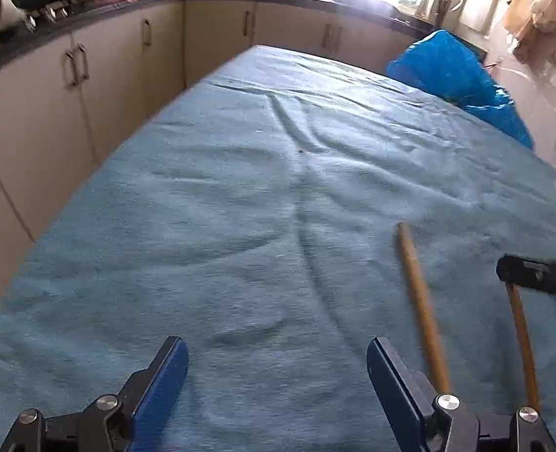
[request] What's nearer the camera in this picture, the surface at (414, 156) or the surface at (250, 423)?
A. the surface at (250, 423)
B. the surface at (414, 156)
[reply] A.
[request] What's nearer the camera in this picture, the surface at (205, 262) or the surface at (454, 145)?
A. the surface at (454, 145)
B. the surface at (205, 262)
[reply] B.
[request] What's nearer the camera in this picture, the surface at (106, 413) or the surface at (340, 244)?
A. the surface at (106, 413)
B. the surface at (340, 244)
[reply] A.
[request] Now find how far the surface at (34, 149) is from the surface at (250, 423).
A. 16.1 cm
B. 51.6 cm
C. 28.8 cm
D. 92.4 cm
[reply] D.
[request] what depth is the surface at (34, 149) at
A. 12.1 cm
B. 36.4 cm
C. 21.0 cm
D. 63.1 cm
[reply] D.
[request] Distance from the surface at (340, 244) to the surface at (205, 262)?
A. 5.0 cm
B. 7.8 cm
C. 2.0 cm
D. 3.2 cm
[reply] B.
